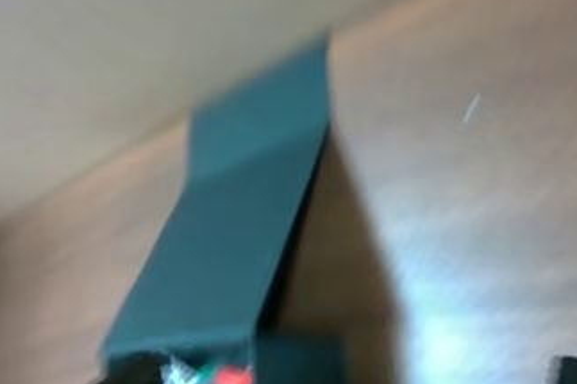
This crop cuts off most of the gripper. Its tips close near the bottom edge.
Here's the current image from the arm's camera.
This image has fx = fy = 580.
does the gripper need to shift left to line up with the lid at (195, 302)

Yes

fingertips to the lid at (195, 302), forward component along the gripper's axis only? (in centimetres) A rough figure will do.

27

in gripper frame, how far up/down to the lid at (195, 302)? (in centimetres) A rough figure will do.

down by 19

